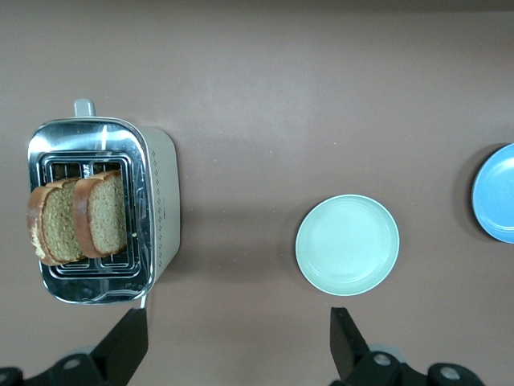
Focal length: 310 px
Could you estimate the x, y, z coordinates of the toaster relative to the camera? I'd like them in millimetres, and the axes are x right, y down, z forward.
(-222, -65, 388)
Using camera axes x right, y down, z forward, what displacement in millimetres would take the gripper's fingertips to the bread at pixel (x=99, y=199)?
(-186, -59, 214)
